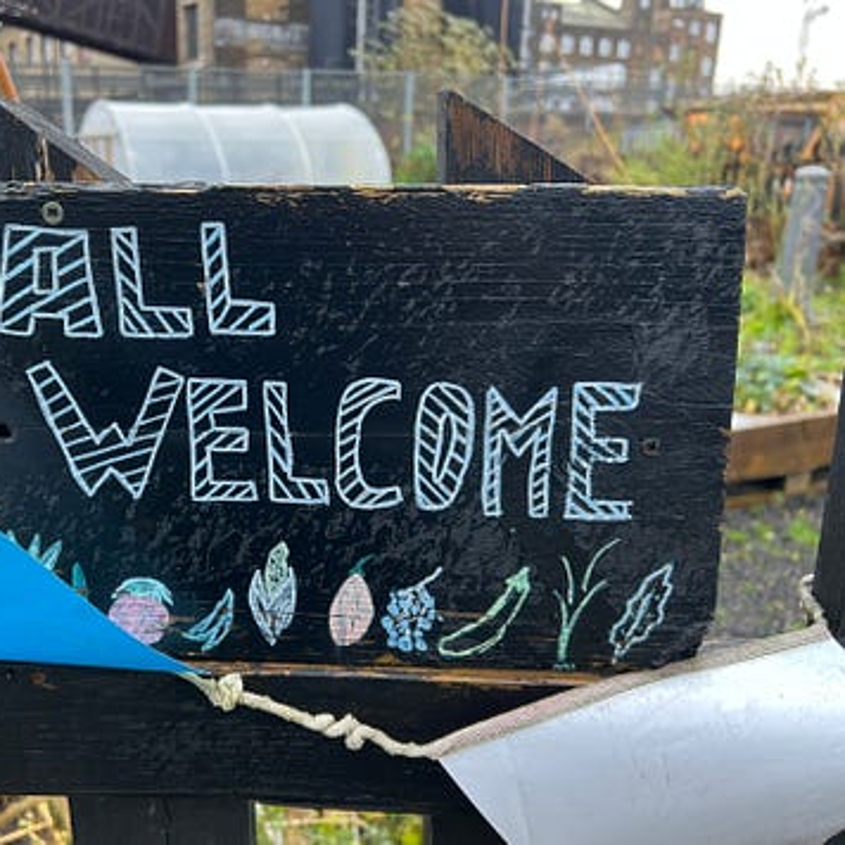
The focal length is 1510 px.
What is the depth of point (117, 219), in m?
0.72
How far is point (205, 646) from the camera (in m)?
0.78
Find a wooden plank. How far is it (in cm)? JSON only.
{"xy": [342, 328], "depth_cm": 72.8}
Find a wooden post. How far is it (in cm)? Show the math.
Location: (490, 150)
Edges: (440, 126), (585, 181)
Size in pixels = √((585 - 440)² + (181 - 126)²) = 155 px
Actual size ≈ 8.9 cm
Depth = focal length · actual size / size in pixels = 1510 · 8.9 / 155 = 86.7 cm
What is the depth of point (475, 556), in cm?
75.8
